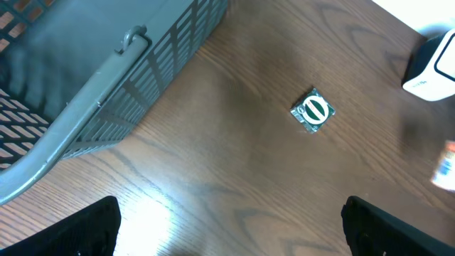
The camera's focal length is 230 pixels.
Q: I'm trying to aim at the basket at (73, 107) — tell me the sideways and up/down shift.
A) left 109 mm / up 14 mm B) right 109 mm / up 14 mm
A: A) left 109 mm / up 14 mm
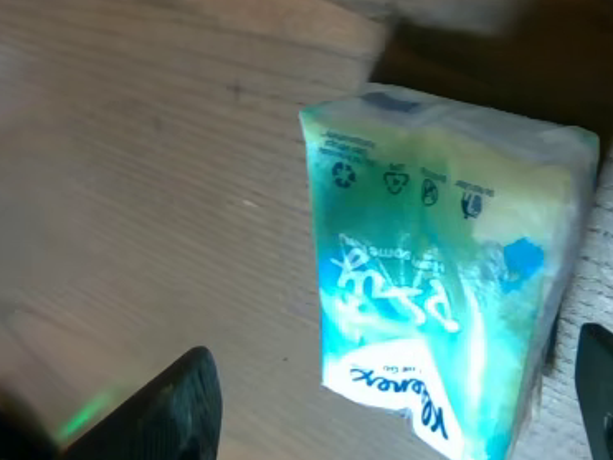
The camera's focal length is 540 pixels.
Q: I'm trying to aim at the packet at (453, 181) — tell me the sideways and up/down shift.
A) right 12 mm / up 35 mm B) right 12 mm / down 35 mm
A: A) right 12 mm / up 35 mm
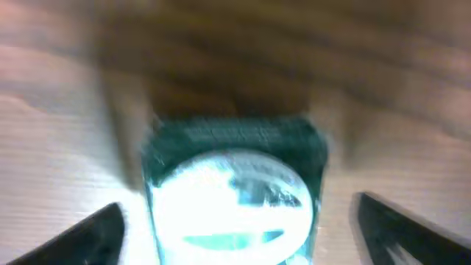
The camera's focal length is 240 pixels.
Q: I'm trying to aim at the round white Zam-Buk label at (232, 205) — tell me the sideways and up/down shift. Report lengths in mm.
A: Right 0 mm / up 15 mm.
